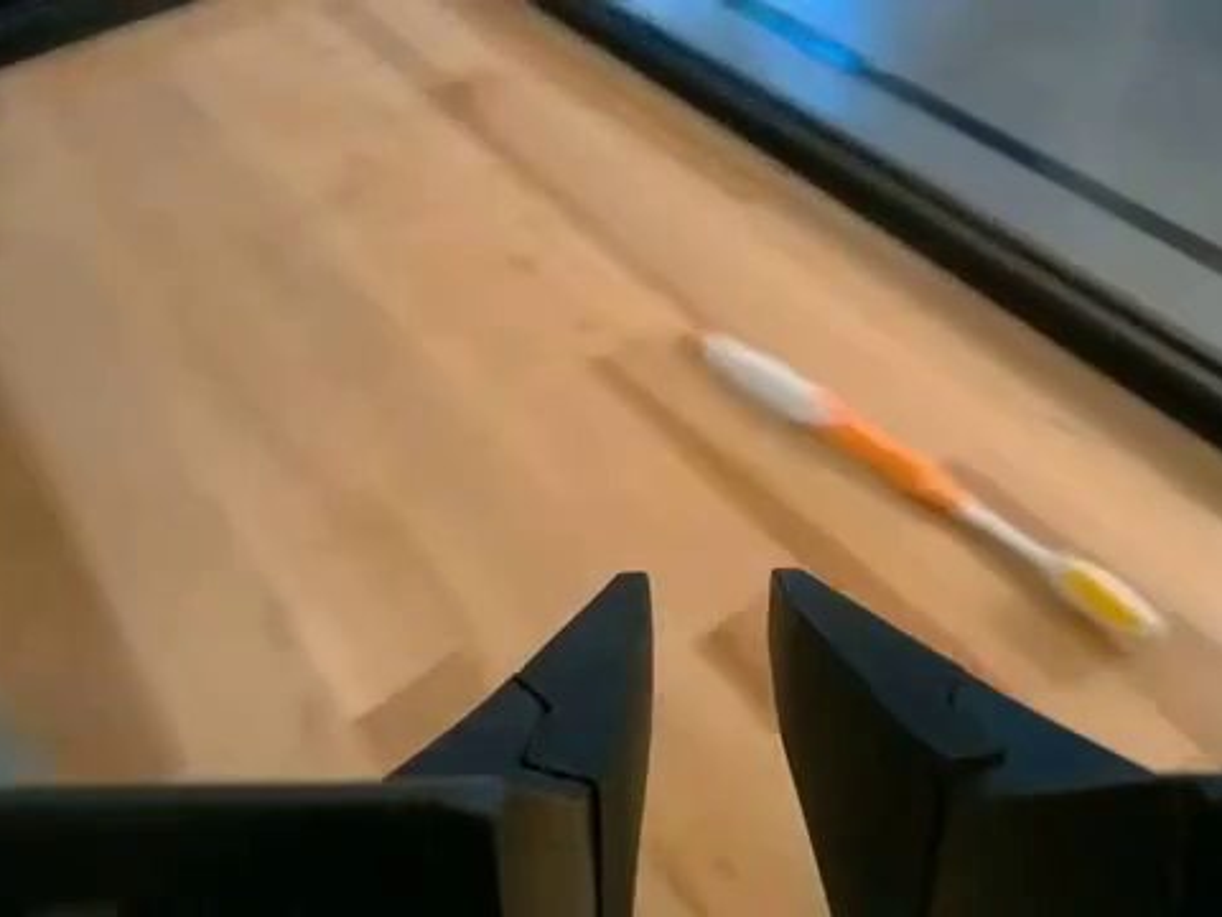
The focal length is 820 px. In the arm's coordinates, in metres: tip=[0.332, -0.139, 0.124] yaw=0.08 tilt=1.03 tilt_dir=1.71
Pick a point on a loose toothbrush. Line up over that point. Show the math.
Loose toothbrush: at (917, 480)
Going straight down, the gripper lands at: (729, 843)
Gap right in the picture ≈ 0.068 m
Gap up in the picture ≈ 0.110 m
Picture right, in the arm's axes = (cos(yaw), sin(yaw)) = (cos(0.08), sin(0.08)) = (0.997, 0.080)
Picture up, in the arm's axes = (-sin(yaw), cos(yaw)) = (-0.080, 0.997)
Move = gap right * picture right + gap up * picture up = 0.068 * (0.997, 0.080) + 0.110 * (-0.080, 0.997) = (0.059, 0.115) m
New position = tip + move = (0.332, -0.139) + (0.059, 0.115) = (0.391, -0.024) m
Length of the move = sqrt(0.059^2 + 0.115^2) = 0.129 m
Lined up already (within 0.02 m)? 0.129 >= 0.02, so no
